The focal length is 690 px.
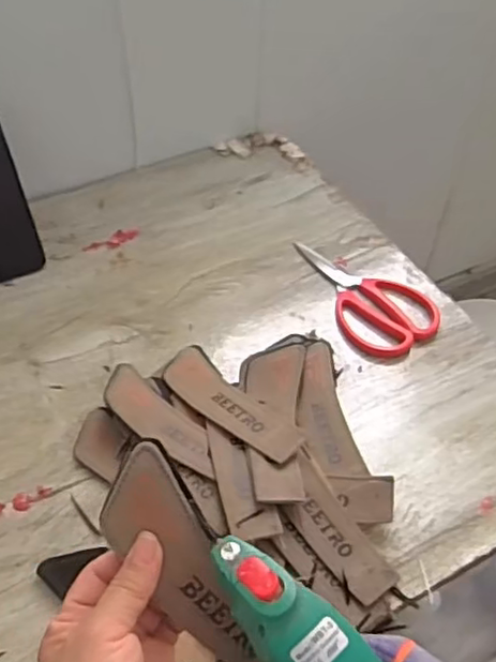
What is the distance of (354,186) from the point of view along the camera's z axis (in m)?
1.332

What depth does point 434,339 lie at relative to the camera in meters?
0.695

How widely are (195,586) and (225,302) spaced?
1.353 ft

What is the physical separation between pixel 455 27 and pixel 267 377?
2.488 feet

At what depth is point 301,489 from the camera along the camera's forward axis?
536mm

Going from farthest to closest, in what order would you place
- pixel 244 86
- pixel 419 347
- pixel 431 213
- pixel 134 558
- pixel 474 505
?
pixel 431 213 → pixel 244 86 → pixel 419 347 → pixel 474 505 → pixel 134 558

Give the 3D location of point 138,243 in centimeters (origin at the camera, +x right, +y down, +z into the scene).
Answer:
(-12.5, -9.9, 79.2)

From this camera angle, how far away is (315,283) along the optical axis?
75.3 cm

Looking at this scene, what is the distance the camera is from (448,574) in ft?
1.726

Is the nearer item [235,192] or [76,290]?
[76,290]

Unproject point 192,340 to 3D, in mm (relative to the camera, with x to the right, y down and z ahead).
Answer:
(-56, 9, 688)

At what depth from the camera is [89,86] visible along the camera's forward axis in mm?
793

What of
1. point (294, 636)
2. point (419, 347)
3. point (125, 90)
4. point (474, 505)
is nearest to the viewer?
point (294, 636)

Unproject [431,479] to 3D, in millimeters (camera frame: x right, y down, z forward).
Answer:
(156, 126, 584)

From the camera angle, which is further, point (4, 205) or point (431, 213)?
point (431, 213)

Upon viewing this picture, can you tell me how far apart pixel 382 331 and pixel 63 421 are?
0.323 meters

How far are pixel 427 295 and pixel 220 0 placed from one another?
409 mm

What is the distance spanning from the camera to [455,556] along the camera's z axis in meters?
0.535

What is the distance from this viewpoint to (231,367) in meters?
0.649

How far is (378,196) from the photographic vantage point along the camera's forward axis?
4.388 feet

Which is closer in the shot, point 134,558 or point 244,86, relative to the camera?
point 134,558

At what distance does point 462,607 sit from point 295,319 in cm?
57.1

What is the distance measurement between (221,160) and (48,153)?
0.218 m
